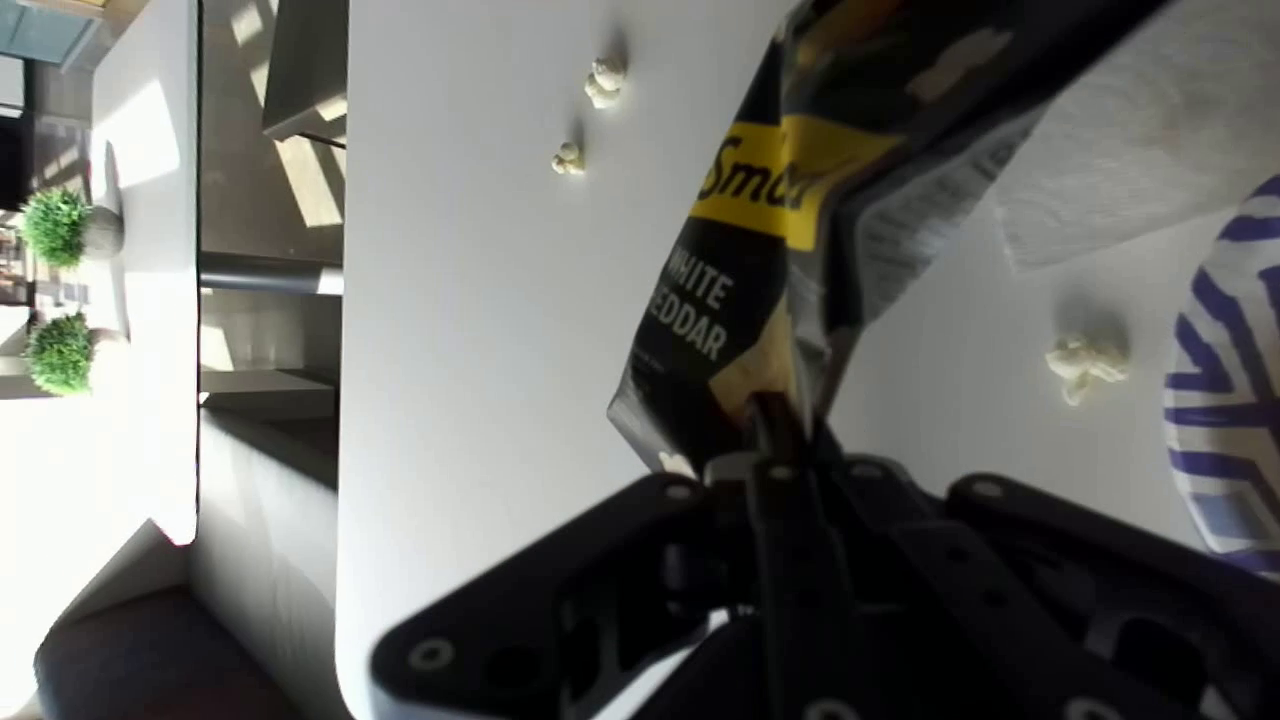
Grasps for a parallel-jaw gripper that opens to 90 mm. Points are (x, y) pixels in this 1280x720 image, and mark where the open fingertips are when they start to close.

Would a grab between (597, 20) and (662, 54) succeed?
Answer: No

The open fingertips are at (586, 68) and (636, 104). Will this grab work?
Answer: Yes

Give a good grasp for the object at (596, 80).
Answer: [[589, 57], [635, 113]]

